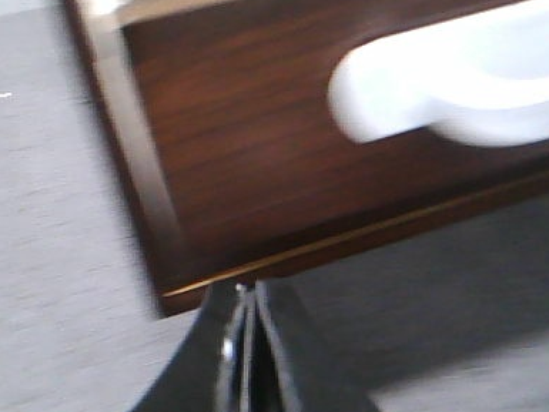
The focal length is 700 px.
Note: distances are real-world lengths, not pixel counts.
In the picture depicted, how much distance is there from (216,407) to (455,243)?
31.7 centimetres

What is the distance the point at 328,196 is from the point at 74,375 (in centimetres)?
18.5

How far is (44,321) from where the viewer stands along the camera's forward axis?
367 mm

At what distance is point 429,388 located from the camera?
31.0cm

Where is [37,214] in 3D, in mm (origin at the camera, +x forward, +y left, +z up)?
(443, 150, -5)

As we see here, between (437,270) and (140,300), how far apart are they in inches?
6.01

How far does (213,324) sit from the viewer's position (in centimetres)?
9.6

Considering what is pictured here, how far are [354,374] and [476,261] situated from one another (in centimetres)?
9.4

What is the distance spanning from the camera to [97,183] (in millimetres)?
465

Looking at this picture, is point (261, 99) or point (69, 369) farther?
point (69, 369)

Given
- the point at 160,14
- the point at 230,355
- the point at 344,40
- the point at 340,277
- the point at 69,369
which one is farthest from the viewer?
the point at 340,277

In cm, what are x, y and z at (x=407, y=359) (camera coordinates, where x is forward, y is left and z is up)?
(32.2, -5.8, -6.7)

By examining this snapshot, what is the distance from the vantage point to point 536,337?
12.81 inches

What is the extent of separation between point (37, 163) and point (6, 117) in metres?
0.09

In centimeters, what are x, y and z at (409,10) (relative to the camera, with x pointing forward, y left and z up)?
(18.5, -3.6, 5.2)

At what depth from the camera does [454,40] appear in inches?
7.39

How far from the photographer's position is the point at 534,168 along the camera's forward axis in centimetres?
38.8

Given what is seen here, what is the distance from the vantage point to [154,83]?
17.1 cm

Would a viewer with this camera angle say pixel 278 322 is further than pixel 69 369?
No

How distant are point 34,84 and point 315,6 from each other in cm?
47.7

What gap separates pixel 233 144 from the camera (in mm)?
190

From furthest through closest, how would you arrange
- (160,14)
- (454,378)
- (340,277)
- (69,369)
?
(340,277), (69,369), (454,378), (160,14)

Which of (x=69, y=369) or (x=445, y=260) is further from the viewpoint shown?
(x=445, y=260)
